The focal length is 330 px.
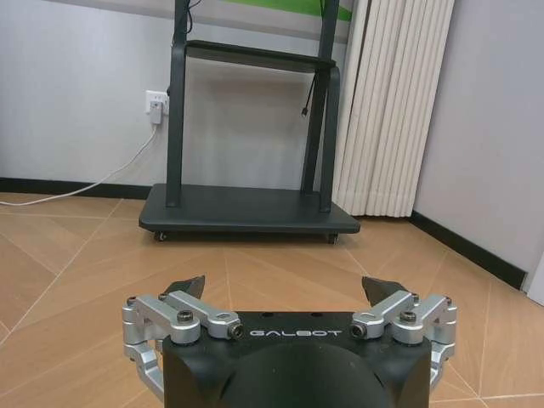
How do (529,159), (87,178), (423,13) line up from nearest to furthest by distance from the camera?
(529,159) < (423,13) < (87,178)

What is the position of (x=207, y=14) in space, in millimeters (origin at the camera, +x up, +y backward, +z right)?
(707, -1213, -221)

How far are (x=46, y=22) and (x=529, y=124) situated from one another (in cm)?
157.9

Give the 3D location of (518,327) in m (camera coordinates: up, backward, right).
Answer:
(-0.284, -0.772, 0.587)

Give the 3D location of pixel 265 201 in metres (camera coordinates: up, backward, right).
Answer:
(0.020, -1.240, -0.009)

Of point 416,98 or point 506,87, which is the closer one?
point 506,87

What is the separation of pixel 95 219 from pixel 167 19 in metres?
0.757

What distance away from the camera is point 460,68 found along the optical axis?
3.955ft

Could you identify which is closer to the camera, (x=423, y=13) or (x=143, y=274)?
(x=143, y=274)

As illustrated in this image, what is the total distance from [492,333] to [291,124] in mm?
989

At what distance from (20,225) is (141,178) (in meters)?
0.453

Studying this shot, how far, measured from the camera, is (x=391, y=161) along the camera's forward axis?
1.343 meters

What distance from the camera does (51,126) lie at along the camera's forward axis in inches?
48.78

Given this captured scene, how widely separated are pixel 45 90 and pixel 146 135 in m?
0.377

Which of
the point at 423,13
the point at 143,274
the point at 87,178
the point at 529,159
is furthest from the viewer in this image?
the point at 87,178

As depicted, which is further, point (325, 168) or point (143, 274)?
point (325, 168)

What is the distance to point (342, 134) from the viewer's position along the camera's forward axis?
50.56 inches

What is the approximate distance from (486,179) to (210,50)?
3.199 ft

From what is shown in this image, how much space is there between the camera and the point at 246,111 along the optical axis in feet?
4.394

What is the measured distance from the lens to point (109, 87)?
1232 mm

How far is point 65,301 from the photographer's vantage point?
684 millimetres

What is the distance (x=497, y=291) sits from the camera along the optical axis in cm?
93.5

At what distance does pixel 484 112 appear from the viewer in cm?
110.3
